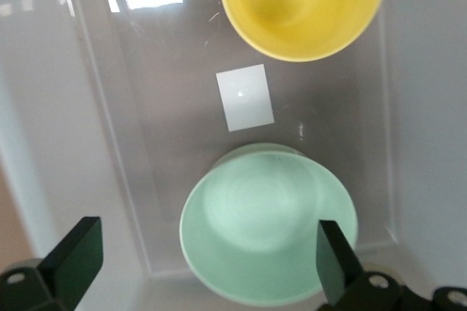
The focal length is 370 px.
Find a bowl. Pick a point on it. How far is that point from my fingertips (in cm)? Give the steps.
Where the fingertips would meet: at (211, 240), depth ≈ 16.4 cm
Bowl: at (251, 215), depth ≈ 29.4 cm
Ahead = object depth - fingertip depth = 29.4 - 16.4 = 13.0 cm
Right of the fingertips ≈ 2.4 cm
Down from the fingertips ≈ 2.9 cm
Distance = √(ahead² + right² + down²) = √(13.0² + 2.4² + 2.9²) = 13.5 cm
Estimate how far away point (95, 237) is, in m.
0.14
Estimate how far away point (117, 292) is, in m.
0.27
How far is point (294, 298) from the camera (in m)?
0.26
